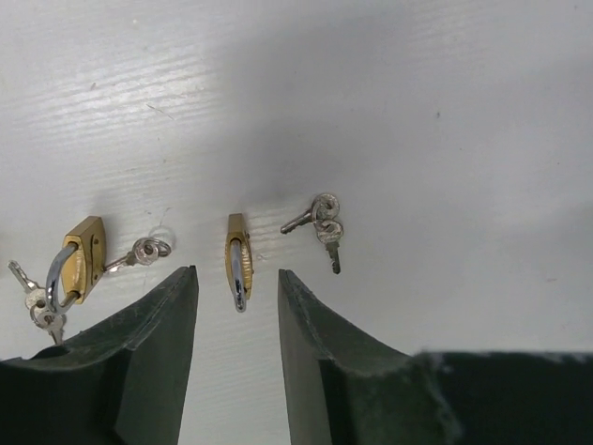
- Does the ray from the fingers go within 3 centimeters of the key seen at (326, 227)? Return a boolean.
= false
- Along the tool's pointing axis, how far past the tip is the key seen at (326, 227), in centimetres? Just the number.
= 6.0
